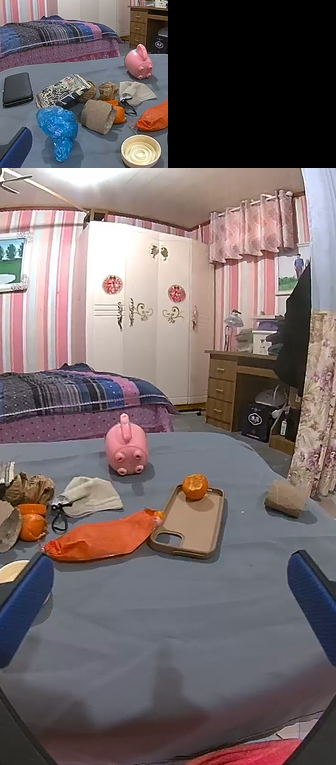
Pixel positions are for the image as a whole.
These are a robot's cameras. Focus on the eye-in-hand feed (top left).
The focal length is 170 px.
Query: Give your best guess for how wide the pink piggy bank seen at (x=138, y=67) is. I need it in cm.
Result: Looks like 7.6 cm.
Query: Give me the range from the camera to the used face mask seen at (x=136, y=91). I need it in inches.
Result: That's 14.8 in.
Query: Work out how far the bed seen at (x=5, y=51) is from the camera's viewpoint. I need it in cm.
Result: 102.1 cm or so.
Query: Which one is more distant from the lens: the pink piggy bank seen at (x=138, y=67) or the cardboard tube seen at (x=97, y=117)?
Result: It's the pink piggy bank.
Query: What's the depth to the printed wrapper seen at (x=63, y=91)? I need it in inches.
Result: 14.2 in or so.
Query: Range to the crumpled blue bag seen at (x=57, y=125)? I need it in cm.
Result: That's 23.3 cm.
